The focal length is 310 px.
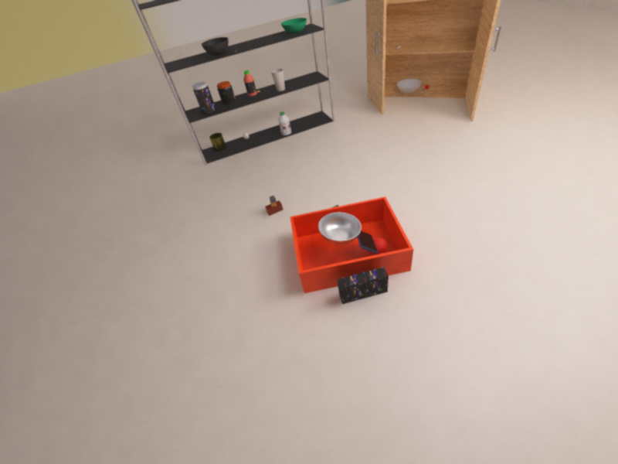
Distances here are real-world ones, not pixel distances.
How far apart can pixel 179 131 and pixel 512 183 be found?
2145 millimetres

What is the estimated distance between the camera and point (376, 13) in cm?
174.7

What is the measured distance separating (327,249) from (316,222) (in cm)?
12.3

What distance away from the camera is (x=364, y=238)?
1.167 metres

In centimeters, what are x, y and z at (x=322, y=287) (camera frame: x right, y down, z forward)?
(4.9, 20.1, 114.2)

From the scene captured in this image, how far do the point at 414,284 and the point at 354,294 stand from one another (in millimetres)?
223

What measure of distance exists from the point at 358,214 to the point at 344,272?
1.038 ft

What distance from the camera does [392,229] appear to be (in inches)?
49.29

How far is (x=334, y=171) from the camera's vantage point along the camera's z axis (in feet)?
5.486

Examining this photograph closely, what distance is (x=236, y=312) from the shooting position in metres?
1.137

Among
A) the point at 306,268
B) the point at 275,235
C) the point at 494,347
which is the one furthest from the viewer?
the point at 275,235

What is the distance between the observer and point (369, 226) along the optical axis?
134.2 centimetres

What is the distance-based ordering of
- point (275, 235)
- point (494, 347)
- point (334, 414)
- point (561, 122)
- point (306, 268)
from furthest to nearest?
point (561, 122), point (275, 235), point (306, 268), point (494, 347), point (334, 414)

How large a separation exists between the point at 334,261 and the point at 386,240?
23.1 cm

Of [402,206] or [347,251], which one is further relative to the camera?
[402,206]

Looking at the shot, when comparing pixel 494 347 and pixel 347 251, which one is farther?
pixel 347 251

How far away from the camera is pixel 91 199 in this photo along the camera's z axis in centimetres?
182.9

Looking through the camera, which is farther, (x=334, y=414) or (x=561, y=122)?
(x=561, y=122)

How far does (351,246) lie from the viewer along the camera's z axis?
1.277 m

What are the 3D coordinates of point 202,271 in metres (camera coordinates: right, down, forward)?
(-0.441, 0.165, 1.302)

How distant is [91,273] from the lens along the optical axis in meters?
1.394

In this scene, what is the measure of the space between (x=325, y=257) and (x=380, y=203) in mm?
321

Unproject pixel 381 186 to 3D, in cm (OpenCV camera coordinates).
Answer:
(35.1, -21.9, 152.3)
